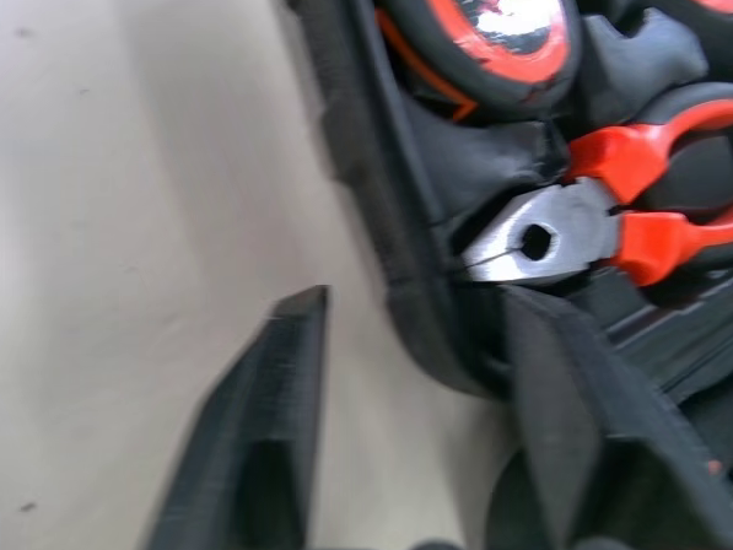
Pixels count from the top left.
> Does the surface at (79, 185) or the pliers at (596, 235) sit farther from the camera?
That would be the pliers at (596, 235).
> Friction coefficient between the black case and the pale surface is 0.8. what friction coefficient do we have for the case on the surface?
The friction coefficient is 0.8.
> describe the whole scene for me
A black molded tray or case sits on the right side of a pale, lightly speckled surface. Pliers with red-orange handles rest in one of its recesses, with a round black and red-orange item above them. Two dark gripper fingers reach in from the bottom, and the left side of the surface is mostly bare.
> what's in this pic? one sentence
A close-up wrist-camera view of a black tool case holding red-handled pliers, with dark gripper fingers in the foreground.
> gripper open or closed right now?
Open, fingers apart
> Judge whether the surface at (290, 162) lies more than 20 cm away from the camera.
no
